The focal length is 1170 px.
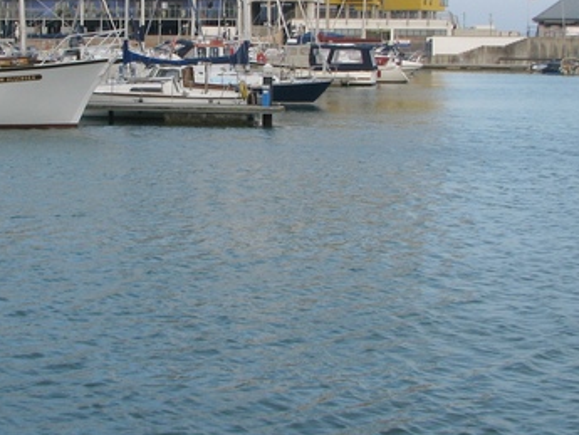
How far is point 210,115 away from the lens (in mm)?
50904

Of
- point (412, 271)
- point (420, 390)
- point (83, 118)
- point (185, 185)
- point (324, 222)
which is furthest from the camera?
point (83, 118)

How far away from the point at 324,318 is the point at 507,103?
60.8m

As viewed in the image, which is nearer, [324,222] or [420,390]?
[420,390]

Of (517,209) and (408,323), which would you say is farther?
(517,209)

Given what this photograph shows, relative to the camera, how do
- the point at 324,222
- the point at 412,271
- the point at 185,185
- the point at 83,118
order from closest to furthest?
the point at 412,271 < the point at 324,222 < the point at 185,185 < the point at 83,118

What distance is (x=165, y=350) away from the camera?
14876 millimetres

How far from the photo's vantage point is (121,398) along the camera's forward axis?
42.6 ft

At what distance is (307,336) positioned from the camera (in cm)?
1591

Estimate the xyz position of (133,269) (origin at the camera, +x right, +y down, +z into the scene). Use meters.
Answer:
(-2.64, 0.87, 19.67)

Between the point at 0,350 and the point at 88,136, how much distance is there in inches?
1146

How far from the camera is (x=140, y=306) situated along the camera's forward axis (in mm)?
17096

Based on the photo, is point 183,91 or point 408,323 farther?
point 183,91

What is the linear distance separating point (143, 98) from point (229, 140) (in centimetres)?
779

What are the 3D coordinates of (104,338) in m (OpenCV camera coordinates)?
(-2.41, 1.57, 15.27)

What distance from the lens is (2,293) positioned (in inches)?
691

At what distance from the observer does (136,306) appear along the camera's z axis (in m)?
17.1

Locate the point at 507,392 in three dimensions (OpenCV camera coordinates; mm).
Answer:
(2497, 1991, 13872)

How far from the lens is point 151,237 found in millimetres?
22859

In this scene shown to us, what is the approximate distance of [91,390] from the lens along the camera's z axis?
13.2 meters

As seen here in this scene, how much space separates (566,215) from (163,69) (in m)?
34.2

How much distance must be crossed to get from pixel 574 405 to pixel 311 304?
5210mm

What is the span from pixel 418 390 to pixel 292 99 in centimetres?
5060
